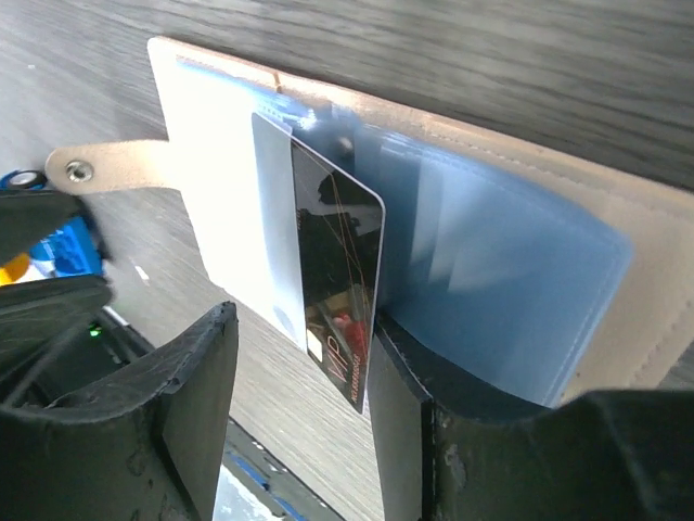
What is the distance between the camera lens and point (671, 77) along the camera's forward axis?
7.5cm

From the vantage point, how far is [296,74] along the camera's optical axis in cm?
12.0

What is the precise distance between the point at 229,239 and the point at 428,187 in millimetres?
97

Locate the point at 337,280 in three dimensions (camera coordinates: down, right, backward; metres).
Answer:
(0.005, -0.003, -0.128)

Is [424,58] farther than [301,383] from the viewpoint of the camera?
No

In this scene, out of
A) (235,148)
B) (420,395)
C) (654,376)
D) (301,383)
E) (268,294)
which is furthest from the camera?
(301,383)

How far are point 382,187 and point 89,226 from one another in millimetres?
263

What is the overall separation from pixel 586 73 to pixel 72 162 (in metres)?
0.175

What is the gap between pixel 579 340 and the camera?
0.335 feet

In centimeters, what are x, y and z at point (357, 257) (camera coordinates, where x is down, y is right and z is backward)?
(-0.1, 0.2, -11.8)

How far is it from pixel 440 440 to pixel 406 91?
0.073 meters

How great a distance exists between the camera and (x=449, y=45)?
9.3 cm

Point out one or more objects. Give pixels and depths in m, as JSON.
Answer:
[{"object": "card holder", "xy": [693, 255], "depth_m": 0.084}]

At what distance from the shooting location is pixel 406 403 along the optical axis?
0.084m

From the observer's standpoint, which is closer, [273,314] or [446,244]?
[446,244]

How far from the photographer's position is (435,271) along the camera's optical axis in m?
0.116

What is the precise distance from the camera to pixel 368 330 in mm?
125

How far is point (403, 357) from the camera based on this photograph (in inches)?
3.93
